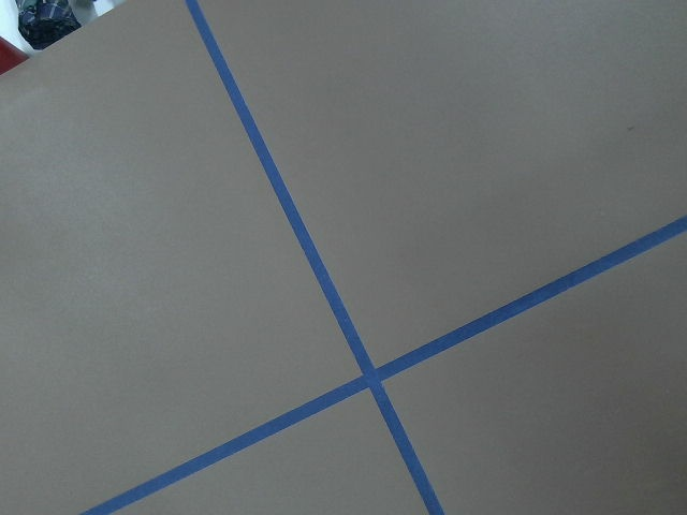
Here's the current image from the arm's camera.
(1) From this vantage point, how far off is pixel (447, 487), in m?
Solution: Around 0.364 metres.
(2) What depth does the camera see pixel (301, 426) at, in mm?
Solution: Close to 385 millimetres.
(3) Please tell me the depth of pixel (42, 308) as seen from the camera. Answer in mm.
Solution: It's roughly 430 millimetres from the lens.
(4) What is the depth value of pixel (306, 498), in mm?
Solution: 378 millimetres, roughly.
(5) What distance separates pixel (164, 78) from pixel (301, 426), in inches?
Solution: I get 12.6 inches.
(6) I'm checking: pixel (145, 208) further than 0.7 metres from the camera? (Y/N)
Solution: N
